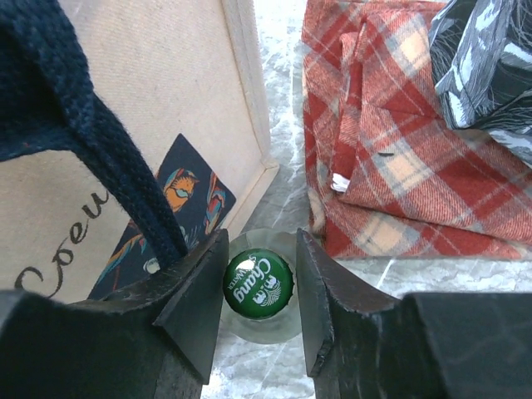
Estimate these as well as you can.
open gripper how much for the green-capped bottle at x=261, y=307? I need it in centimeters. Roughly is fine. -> 3cm
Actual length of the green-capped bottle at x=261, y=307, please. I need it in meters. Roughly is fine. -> 0.06m
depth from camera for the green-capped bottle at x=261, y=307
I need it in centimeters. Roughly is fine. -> 12cm
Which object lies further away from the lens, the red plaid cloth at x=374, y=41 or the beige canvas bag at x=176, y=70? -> the red plaid cloth
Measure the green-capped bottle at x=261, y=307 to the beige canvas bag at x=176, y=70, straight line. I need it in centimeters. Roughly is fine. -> 9cm
